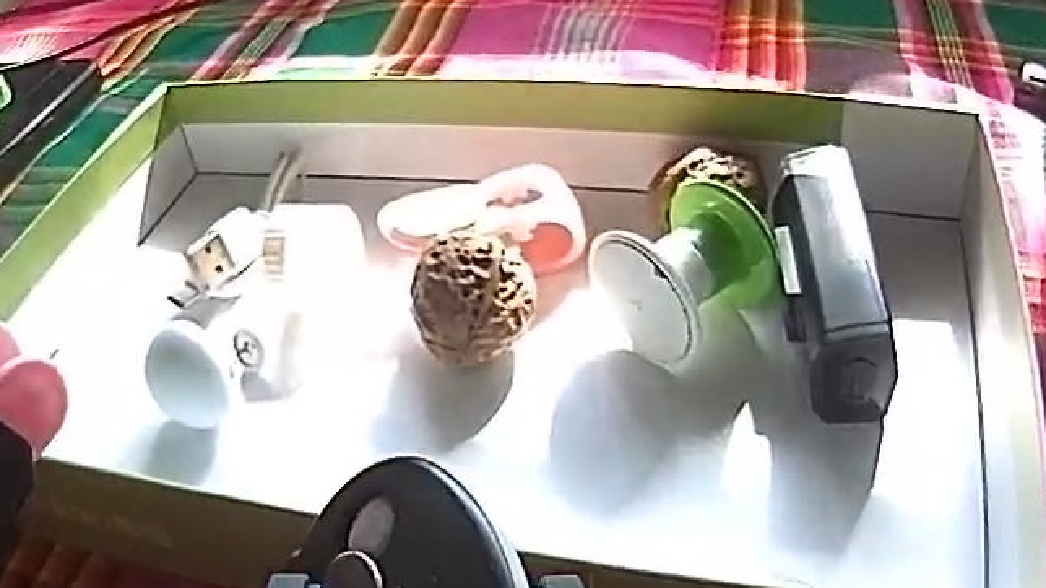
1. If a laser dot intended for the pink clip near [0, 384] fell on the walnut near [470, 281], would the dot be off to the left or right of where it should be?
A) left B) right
B)
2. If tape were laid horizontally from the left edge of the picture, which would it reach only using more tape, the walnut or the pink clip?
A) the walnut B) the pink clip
A)
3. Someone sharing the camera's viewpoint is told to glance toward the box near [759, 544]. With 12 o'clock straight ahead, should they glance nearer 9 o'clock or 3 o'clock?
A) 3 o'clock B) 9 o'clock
A)
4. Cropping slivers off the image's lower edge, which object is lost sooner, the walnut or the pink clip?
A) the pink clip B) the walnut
A)
